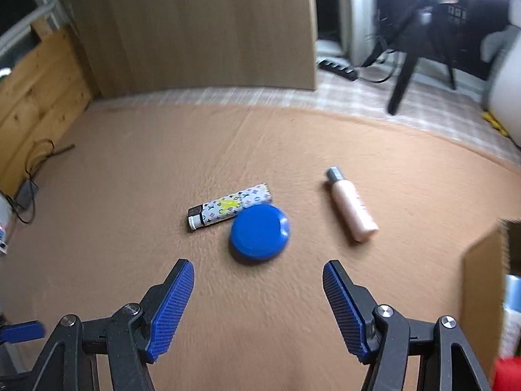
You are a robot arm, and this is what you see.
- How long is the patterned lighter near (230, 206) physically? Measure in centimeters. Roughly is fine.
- 8 centimeters, roughly.
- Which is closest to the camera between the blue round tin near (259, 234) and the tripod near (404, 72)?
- It's the blue round tin.
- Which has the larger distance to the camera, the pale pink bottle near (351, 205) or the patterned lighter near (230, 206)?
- The farther one is the patterned lighter.
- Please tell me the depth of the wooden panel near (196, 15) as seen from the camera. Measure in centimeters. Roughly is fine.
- That's 27 centimeters.
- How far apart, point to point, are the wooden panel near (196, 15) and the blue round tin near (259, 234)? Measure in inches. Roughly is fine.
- Looks like 13 inches.
